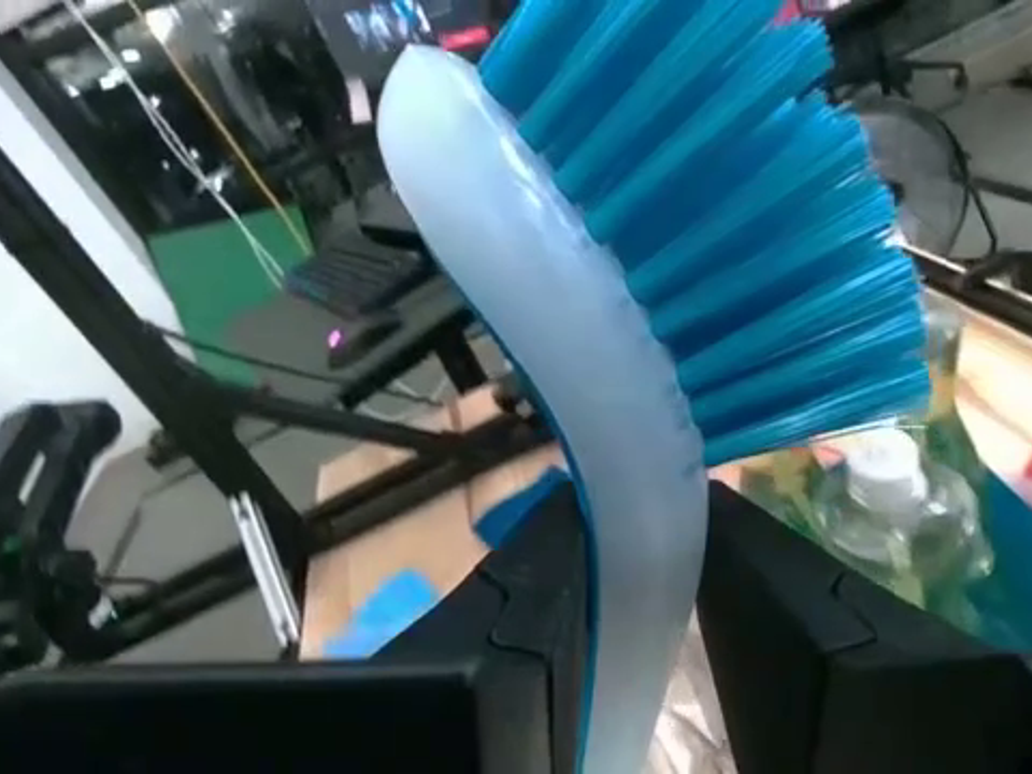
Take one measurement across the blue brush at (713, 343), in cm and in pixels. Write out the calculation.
Physical size ~ 4.5 cm
Endpoints: (541, 399), (917, 278)
Size in the image = sqrt((917 - 541)**2 + (399 - 278)**2) = 395 px
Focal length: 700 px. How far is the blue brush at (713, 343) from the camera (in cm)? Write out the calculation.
Depth = focal length * physical size / size in the image = 700 * 4.5 / 395 = 8.0 cm
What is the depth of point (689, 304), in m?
0.08
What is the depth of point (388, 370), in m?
0.99
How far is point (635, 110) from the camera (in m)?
0.07
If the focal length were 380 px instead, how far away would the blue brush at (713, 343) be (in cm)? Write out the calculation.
Depth = focal length * physical size / size in the image = 380 * 4.5 / 395 = 4.3 cm
